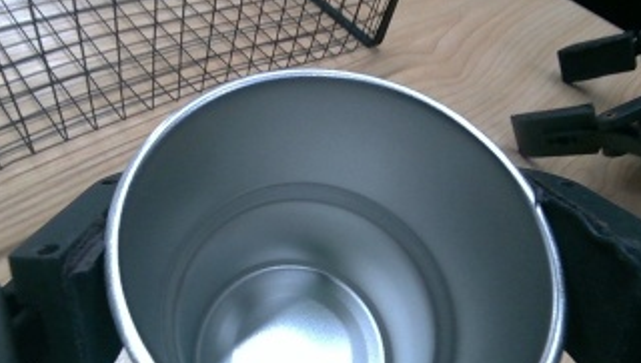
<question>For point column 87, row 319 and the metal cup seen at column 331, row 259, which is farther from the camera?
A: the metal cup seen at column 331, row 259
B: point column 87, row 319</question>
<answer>A</answer>
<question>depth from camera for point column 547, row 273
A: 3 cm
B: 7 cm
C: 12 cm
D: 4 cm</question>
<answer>B</answer>
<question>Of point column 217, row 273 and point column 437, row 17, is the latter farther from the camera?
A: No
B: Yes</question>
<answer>B</answer>
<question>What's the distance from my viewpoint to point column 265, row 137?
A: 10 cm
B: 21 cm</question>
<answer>A</answer>
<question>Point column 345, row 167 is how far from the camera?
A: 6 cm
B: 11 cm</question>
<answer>B</answer>
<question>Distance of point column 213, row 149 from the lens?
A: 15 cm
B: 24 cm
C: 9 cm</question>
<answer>C</answer>
